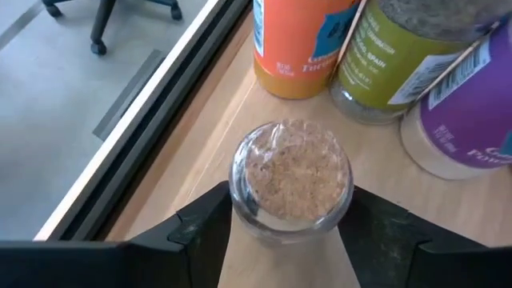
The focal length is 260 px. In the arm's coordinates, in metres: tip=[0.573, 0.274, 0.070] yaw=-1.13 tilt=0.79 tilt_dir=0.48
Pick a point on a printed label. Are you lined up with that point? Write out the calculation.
Printed label: pixel (395, 61)
Going straight down, the gripper lands at: (281, 190)
Error right in the image ~ 0.046 m
Error up in the image ~ 0.046 m
Image right, in the arm's axes = (cos(yaw), sin(yaw)) = (cos(-1.13), sin(-1.13)) = (0.427, -0.904)
Image up, in the arm's axes = (-sin(yaw), cos(yaw)) = (0.904, 0.427)
Move = error right * image right + error up * image up = 0.046 * (0.427, -0.904) + 0.046 * (0.904, 0.427) = (0.061, -0.022) m
New position = tip + move = (0.573, 0.274) + (0.061, -0.022) = (0.634, 0.252) m
Length of the move = sqrt(0.061**2 + (-0.022)**2) = 0.065 m
Lined up (within 0.02 m)? 0.065 >= 0.02, so no
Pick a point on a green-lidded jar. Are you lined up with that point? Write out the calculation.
Green-lidded jar: pixel (413, 35)
Going straight down, the gripper lands at: (281, 190)
Error right in the image ~ 0.047 m
Error up in the image ~ 0.045 m
Image right, in the arm's axes = (cos(yaw), sin(yaw)) = (cos(-1.13), sin(-1.13)) = (0.427, -0.904)
Image up, in the arm's axes = (-sin(yaw), cos(yaw)) = (0.904, 0.427)
Move = error right * image right + error up * image up = 0.047 * (0.427, -0.904) + 0.045 * (0.904, 0.427) = (0.061, -0.023) m
New position = tip + move = (0.573, 0.274) + (0.061, -0.023) = (0.634, 0.251) m
Length of the move = sqrt(0.061**2 + (-0.023)**2) = 0.065 m
Lined up (within 0.02 m)? 0.065 >= 0.02, so no
